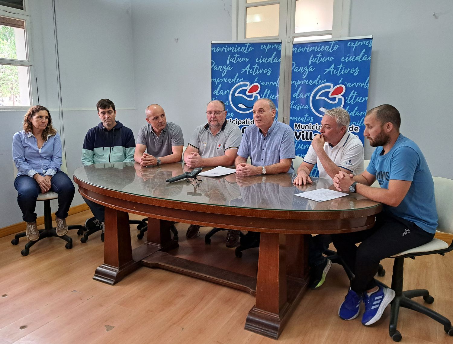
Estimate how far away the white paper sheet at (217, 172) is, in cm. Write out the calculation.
Endpoints: (198, 175), (234, 168)
Physical size ~ 29.1 cm
Size in pixels = sqrt((234 - 198)**2 + (175 - 168)**2) = 37 px
Focal length ~ 350 px
Distance from the camera = focal length * physical size / size in pixels = 350 * 29.1 / 37 = 275.3 cm
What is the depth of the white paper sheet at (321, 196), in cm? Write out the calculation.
Endpoints: (294, 195), (348, 194)
Physical size ~ 31.7 cm
Size in pixels = sqrt((348 - 294)**2 + (195 - 194)**2) = 54 px
Distance from the camera = focal length * physical size / size in pixels = 350 * 31.7 / 54 = 205.5 cm
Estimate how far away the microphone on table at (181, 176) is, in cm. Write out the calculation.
Endpoints: (166, 182), (202, 168)
Physical size ~ 26.8 cm
Size in pixels = sqrt((202 - 166)**2 + (182 - 168)**2) = 39 px
Distance from the camera = focal length * physical size / size in pixels = 350 * 26.8 / 39 = 240.5 cm
